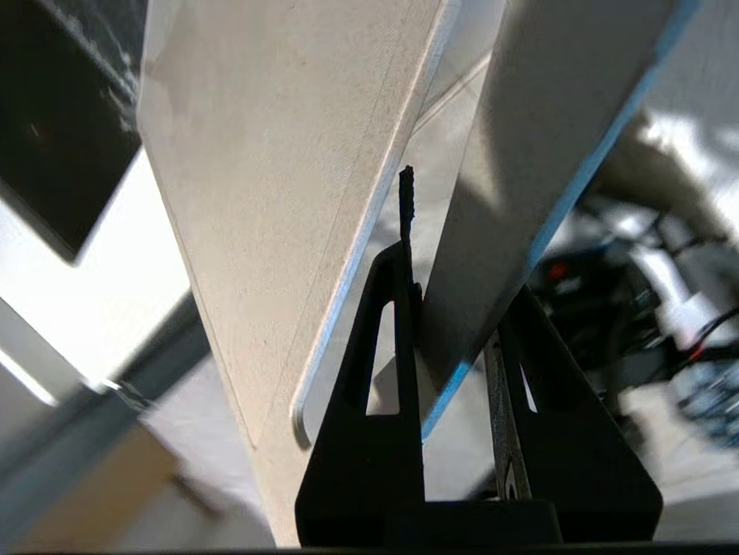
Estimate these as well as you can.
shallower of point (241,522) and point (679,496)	point (679,496)
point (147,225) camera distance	1.4 feet
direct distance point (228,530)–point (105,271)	7.6 feet
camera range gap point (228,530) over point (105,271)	6.3 feet
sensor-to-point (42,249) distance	1.7 feet
